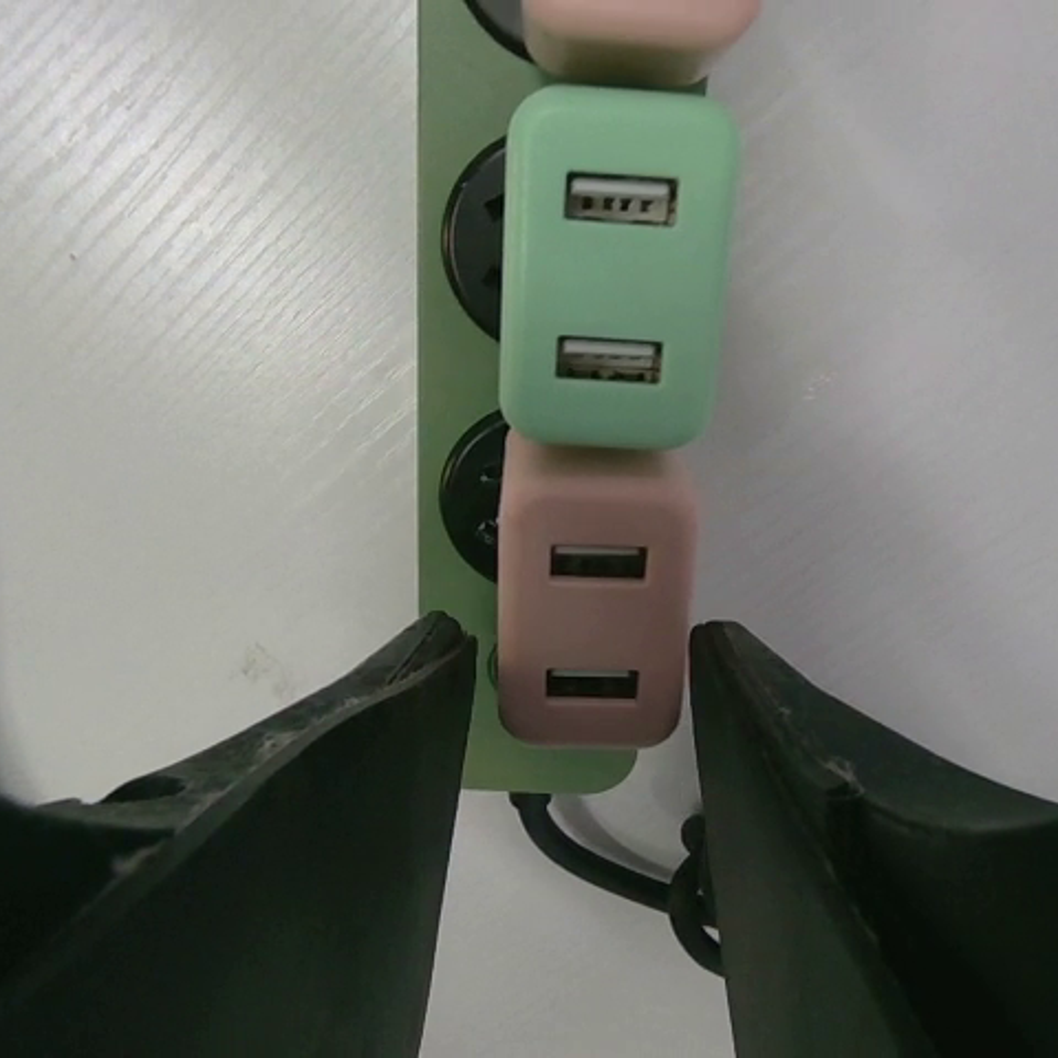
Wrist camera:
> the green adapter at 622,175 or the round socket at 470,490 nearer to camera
green adapter
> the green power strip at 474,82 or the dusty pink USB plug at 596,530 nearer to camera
dusty pink USB plug
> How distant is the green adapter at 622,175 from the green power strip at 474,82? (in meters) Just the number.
0.052
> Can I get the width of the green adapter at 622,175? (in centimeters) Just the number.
2.5
